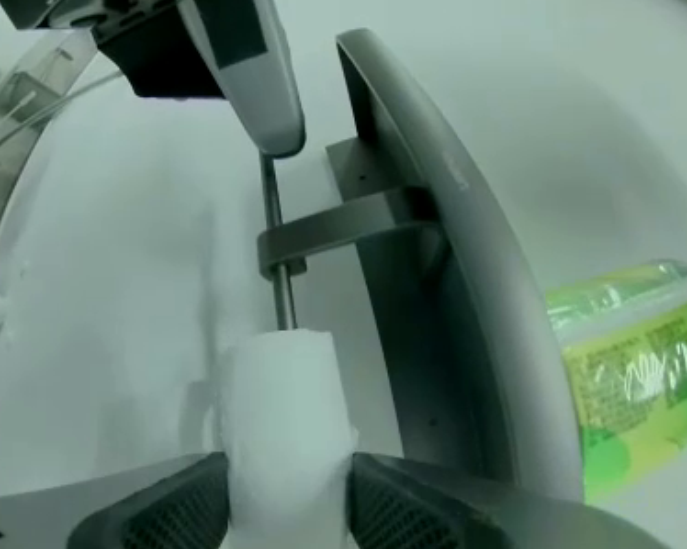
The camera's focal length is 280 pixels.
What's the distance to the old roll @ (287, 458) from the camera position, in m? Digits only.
0.079

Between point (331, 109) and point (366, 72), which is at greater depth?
point (331, 109)

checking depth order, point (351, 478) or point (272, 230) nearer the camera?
point (351, 478)

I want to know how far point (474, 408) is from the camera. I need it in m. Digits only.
0.143

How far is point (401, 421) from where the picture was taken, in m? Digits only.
0.150

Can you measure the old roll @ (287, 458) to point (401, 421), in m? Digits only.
0.092

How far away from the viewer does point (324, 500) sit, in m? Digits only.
0.075

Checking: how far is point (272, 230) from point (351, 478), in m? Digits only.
0.106

